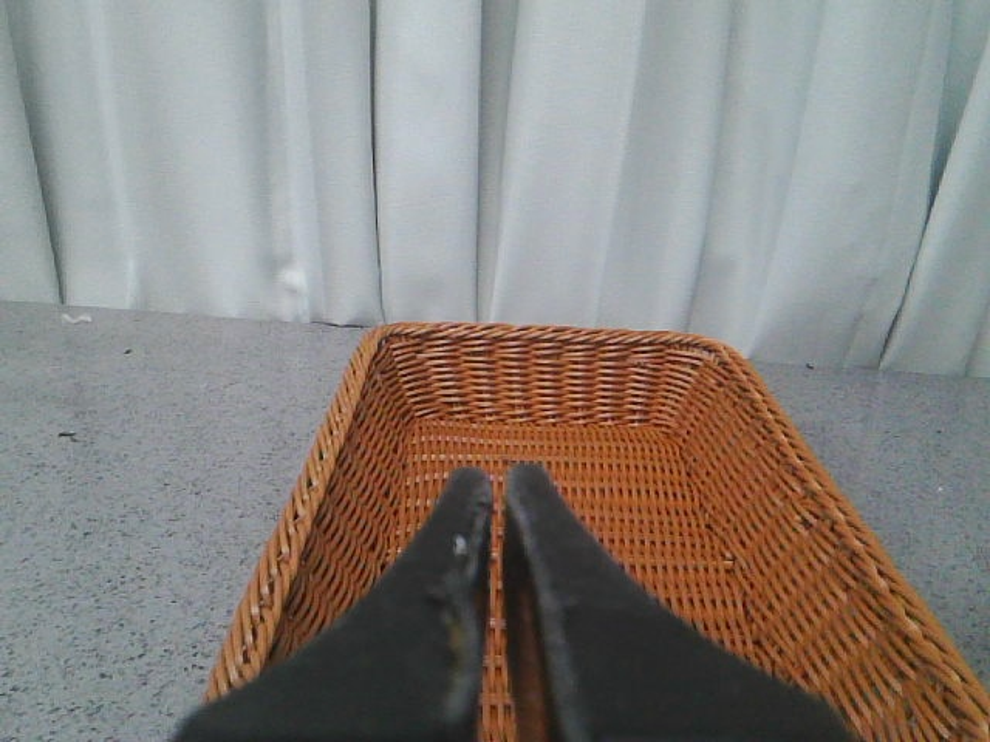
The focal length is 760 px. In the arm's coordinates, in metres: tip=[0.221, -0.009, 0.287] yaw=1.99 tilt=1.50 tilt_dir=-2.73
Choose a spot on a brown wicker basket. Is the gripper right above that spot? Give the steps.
Brown wicker basket: pixel (665, 441)
Going straight down, the gripper lands: below the image
Error right in the image: about 0.131 m
Error up in the image: about 0.321 m
Image right, in the arm's axes = (cos(yaw), sin(yaw)) = (cos(1.99), sin(1.99)) = (-0.407, 0.913)
Image up, in the arm's axes = (-sin(yaw), cos(yaw)) = (-0.913, -0.407)
Move = error right * image right + error up * image up = 0.131 * (-0.407, 0.913) + 0.321 * (-0.913, -0.407) = (-0.346, -0.011) m
Target = tip + move = (0.221, -0.009) + (-0.346, -0.011) = (-0.125, -0.020) m
Length of the move = sqrt((-0.346)^2 + (-0.011)^2) = 0.346 m
Lined up (within 0.02 m)? 0.346 >= 0.02, so no
